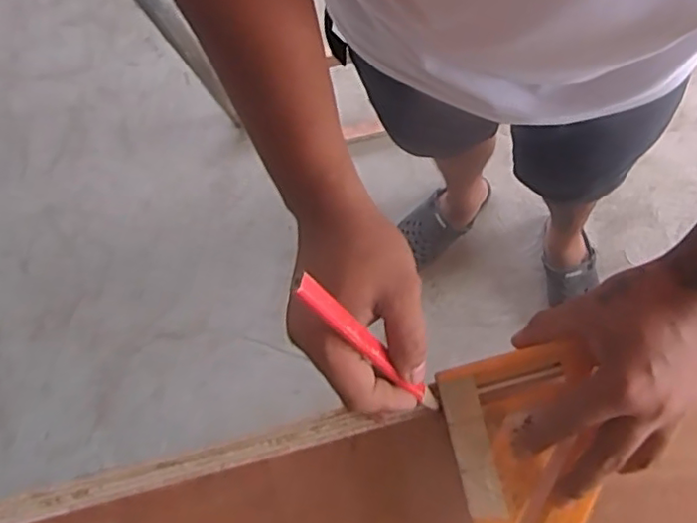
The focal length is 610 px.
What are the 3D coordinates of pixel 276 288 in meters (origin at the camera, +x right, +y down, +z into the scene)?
(-0.147, 0.051, 1.364)

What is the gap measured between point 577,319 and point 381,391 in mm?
136

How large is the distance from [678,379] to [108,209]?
134.7 centimetres

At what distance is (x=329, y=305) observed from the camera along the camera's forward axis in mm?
336

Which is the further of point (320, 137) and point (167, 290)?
point (167, 290)

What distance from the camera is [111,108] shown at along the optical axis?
1.477 m

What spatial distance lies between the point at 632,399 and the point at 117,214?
1.320 metres

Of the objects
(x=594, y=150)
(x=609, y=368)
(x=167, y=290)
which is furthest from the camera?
(x=167, y=290)

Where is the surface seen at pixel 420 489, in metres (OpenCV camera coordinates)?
(0.055, 0.161, 0.456)

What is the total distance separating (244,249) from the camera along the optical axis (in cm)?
140.6

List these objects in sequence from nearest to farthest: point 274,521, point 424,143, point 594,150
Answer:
point 274,521 → point 594,150 → point 424,143

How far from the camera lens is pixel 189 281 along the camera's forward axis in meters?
1.421

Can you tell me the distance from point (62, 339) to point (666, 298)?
1.326 meters

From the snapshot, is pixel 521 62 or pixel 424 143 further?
pixel 424 143

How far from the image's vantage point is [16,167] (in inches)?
58.93

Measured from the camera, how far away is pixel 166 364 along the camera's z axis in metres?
1.400

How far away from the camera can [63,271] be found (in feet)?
4.740

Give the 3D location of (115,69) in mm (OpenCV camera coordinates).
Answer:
(-548, -464, 1498)

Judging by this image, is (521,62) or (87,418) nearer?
(521,62)

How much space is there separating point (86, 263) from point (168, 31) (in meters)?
0.614

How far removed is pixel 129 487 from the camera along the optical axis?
454 mm

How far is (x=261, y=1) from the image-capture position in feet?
1.181

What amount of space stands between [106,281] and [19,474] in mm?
400
